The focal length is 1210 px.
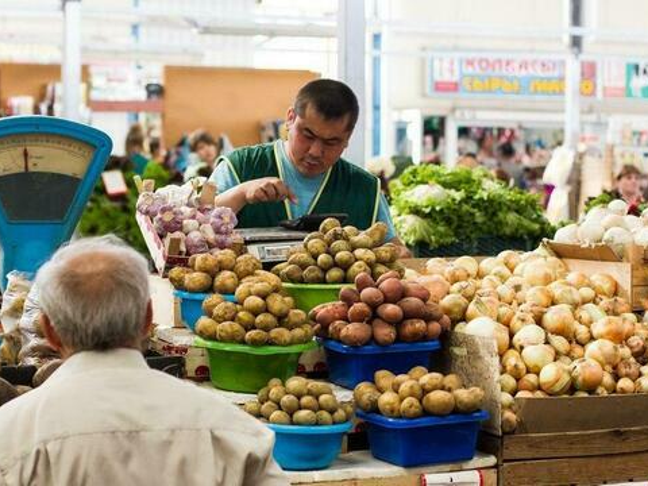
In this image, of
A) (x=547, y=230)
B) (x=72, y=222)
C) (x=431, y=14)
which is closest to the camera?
(x=72, y=222)

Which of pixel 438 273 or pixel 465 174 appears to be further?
pixel 465 174

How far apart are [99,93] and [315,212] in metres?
8.18

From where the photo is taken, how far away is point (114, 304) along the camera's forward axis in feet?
6.48

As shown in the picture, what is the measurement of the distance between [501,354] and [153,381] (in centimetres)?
190

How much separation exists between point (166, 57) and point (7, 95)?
4.87 m

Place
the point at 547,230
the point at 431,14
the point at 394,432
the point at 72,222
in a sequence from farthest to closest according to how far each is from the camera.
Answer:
the point at 431,14
the point at 547,230
the point at 72,222
the point at 394,432

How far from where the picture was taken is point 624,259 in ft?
14.6

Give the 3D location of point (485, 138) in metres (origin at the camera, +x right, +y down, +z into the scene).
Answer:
(2.40, -1.55, 18.10)

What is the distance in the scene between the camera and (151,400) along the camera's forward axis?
6.49 feet

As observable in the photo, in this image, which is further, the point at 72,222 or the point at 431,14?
the point at 431,14

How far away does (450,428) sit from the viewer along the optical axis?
3.30 m

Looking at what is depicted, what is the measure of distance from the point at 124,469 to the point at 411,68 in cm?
1580

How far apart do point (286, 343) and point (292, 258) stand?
422 mm

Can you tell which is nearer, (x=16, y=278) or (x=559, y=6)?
(x=16, y=278)

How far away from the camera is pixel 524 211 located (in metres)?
7.35

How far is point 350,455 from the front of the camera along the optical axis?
343 centimetres

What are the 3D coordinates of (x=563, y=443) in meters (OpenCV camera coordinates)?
(0.69, 0.58, 3.53)

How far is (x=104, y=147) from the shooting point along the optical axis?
12.9 ft

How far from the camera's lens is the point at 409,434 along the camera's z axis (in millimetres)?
3250

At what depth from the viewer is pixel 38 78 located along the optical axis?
37.3 feet

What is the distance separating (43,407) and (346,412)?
4.67 feet

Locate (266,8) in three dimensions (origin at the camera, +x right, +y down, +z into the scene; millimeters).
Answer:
(-871, -3555, 18423)
